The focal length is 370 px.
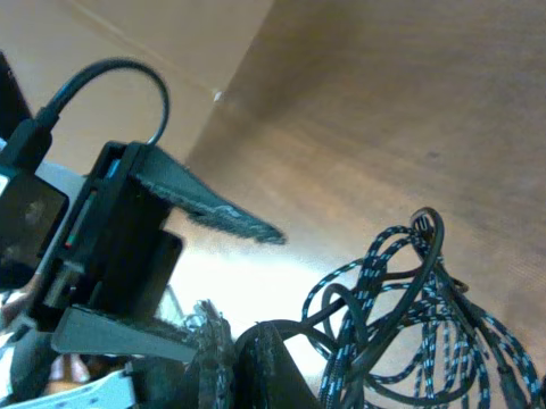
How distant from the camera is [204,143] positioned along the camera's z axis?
85.2 centimetres

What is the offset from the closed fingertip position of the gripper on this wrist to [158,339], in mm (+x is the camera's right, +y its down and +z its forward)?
(-43, 23, 60)

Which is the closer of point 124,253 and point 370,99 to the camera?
point 124,253

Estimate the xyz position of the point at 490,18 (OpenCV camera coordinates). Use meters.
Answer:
(0.243, -0.208, 0.424)

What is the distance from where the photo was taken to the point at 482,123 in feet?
1.277

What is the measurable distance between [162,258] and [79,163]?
688 mm

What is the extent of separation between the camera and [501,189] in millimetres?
355

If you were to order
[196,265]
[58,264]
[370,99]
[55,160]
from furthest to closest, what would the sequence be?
[55,160] → [196,265] → [370,99] → [58,264]

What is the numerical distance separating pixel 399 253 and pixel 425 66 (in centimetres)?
23.8

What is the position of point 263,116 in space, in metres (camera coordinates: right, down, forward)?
(-0.019, -0.168, 0.704)

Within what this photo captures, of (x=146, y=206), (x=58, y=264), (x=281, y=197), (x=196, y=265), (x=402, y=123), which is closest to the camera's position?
(x=58, y=264)

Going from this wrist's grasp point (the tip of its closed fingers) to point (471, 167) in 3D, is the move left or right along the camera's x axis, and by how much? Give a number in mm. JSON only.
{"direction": "right", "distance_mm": 205}

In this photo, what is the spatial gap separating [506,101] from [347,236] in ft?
0.715

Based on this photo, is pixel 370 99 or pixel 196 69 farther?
pixel 196 69

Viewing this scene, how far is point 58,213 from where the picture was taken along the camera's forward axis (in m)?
0.152

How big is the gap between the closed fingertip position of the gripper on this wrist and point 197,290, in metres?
0.607

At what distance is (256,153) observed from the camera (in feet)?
2.225

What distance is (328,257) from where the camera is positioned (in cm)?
47.7

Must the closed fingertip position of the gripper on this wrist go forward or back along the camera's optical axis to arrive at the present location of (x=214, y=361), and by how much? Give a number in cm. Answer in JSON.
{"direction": "back", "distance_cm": 2.6}

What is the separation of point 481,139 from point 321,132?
232 mm

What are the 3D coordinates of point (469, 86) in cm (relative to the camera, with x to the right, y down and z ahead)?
(21.4, -12.9, 41.5)

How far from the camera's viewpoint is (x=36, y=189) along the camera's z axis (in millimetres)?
135

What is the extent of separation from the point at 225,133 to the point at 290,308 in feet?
1.424

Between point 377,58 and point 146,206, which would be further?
point 377,58

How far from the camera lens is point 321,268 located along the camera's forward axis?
1.571 feet

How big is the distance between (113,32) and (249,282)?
1.821 ft

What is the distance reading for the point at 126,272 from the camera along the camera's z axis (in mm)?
193
